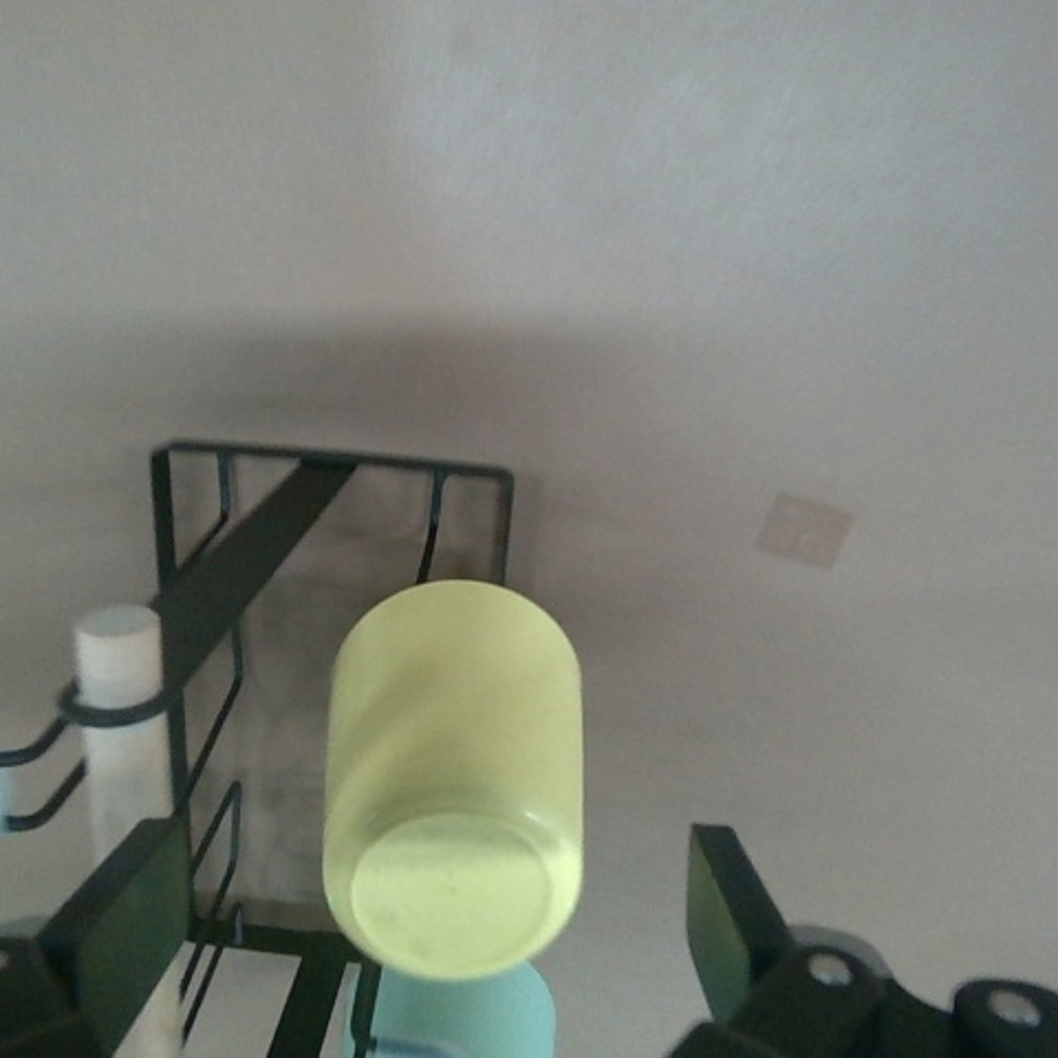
**Question:** If I pad the canvas so the holder at <333, 468> ends up centred, which side needs no padding, left or right?
**Answer:** Right

**Question:** To tow the holder at <333, 468> toward the nearer side edge of the picture, do you pull it right?
**Answer:** No

